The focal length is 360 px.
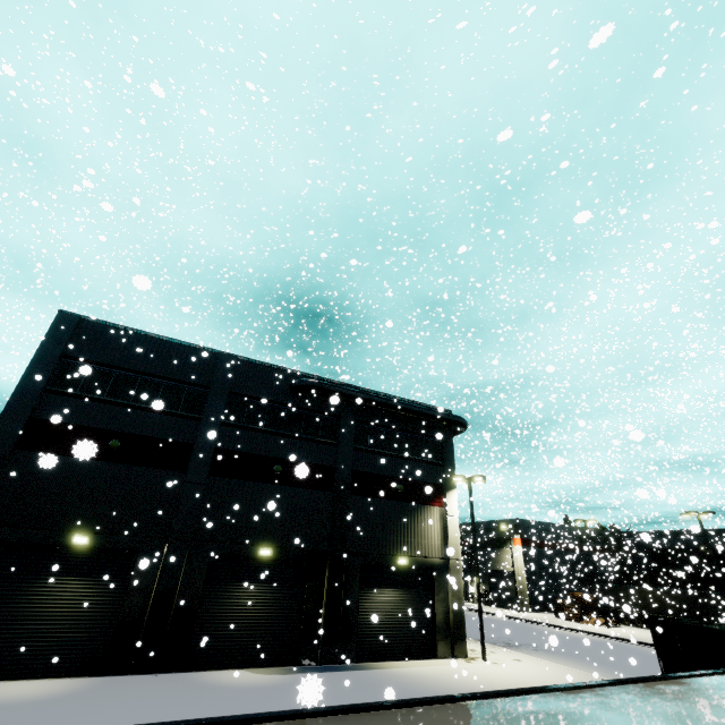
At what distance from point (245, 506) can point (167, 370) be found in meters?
8.50

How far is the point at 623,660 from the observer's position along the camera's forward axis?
2362 centimetres

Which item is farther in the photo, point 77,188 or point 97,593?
point 97,593

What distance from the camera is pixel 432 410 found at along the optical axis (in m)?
25.4

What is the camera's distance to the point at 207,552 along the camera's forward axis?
56.9 feet

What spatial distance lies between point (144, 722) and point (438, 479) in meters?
18.6

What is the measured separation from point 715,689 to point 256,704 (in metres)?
14.7

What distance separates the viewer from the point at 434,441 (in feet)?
85.8

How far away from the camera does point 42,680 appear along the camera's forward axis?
1330 cm

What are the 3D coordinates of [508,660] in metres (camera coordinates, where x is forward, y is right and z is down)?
(20.48, 8.23, 16.87)

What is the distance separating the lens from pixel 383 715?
192 centimetres

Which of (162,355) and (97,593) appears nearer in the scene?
(97,593)

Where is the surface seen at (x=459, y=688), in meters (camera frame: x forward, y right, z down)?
(15.34, 4.10, 13.78)

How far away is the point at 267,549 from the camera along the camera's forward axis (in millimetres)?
18359

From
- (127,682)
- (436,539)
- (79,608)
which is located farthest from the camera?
(436,539)

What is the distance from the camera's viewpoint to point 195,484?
18.1 metres

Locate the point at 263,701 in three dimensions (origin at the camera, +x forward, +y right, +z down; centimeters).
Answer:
(1262, -345, 1181)

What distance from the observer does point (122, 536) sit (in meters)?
16.2

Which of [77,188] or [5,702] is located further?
[5,702]

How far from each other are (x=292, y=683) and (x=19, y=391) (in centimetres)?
1741

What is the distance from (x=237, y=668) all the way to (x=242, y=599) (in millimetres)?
2624

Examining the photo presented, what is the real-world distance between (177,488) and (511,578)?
49.0 meters

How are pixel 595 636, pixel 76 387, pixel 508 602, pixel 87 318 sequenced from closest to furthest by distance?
1. pixel 76 387
2. pixel 87 318
3. pixel 595 636
4. pixel 508 602
